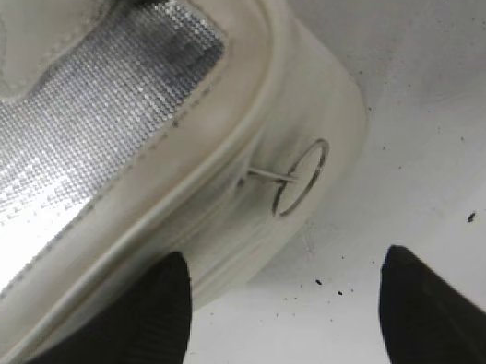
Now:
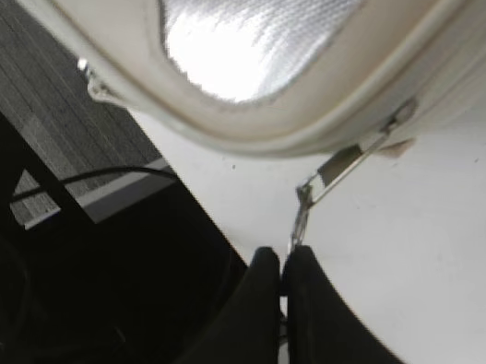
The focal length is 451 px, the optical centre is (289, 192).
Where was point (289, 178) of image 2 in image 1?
hidden
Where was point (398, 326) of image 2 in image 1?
out of view
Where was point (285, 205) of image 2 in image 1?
hidden
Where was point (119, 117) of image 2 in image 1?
hidden
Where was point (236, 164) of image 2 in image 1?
hidden
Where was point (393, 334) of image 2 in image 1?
out of view
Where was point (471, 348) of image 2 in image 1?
out of view
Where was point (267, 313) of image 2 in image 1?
on the gripper
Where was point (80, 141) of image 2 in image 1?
hidden
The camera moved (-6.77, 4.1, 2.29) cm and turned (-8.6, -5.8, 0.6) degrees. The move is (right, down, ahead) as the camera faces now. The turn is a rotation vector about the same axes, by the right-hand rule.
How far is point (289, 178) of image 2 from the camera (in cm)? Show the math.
In image 1: hidden, so can't triangulate
Depth ≈ 25.1 cm
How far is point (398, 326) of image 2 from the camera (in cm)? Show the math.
In image 1: out of view, so can't triangulate
Depth ≈ 23.7 cm
